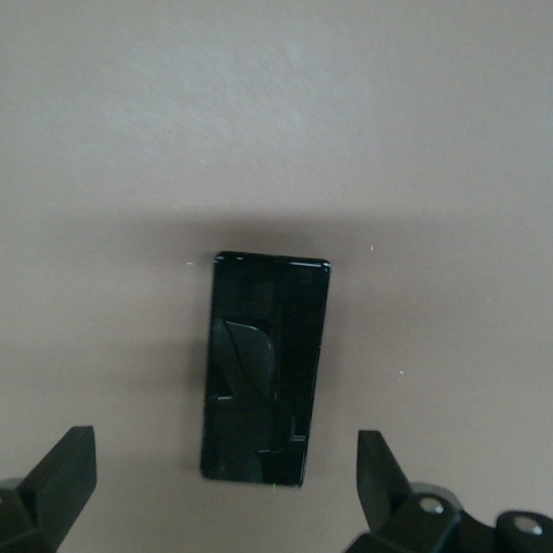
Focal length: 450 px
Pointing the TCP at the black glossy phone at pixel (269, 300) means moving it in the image up.
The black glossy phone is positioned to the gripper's right.
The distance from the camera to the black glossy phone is 268 mm.
